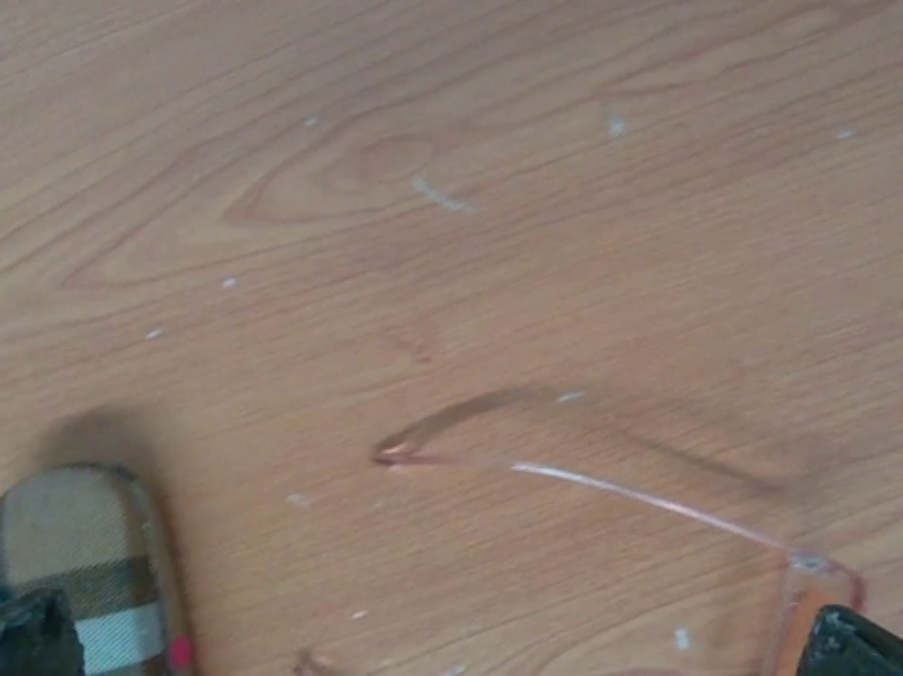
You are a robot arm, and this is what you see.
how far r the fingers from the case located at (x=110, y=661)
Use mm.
182mm, roughly.

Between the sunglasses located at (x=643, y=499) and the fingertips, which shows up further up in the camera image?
The sunglasses located at (x=643, y=499) is further up in the camera image.

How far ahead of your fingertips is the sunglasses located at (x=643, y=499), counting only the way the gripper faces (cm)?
That'd be 13.4cm.

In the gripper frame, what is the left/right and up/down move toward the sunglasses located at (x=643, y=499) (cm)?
Move 6.8cm to the right and 8.1cm down.

